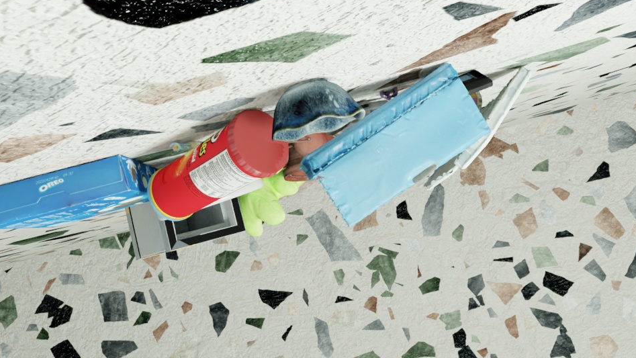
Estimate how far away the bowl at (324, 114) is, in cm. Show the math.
Opposite edges: (272, 133), (365, 111)
Actual size across the view ≈ 10.8 cm
Size in the image = √((365 - 272)² + (133 - 111)²) = 96 px
Focal length ≈ 620 px
Depth = focal length × actual size / size in the image = 620 × 10.8 / 96 = 69.8 cm
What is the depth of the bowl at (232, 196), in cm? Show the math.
Opposite edges: (153, 209), (262, 186)
Actual size across the view ≈ 18.1 cm
Size in the image = √((262 - 153)² + (209 - 186)²) = 111 px
Depth = focal length × actual size / size in the image = 620 × 18.1 / 111 = 101.1 cm
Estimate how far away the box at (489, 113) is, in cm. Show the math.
Opposite edges: (526, 67), (430, 189)
Actual size across the view ≈ 25.5 cm
Size in the image = √((526 - 430)² + (189 - 67)²) = 155 px
Depth = focal length × actual size / size in the image = 620 × 25.5 / 155 = 102.0 cm
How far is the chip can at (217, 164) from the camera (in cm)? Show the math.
Opposite edges: (151, 203), (271, 125)
Actual size across the view ≈ 19.0 cm
Size in the image = √((271 - 151)² + (203 - 125)²) = 143 px
Depth = focal length × actual size / size in the image = 620 × 19.0 / 143 = 82.4 cm
